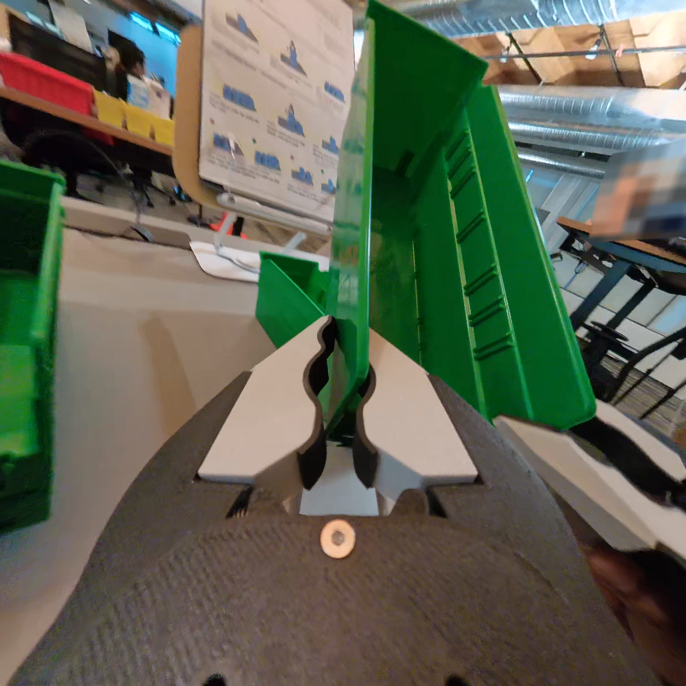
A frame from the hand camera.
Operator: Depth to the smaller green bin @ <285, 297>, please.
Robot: 0.377 metres
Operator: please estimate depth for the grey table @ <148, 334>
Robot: 0.339 metres
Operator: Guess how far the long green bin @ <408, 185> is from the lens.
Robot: 0.290 metres
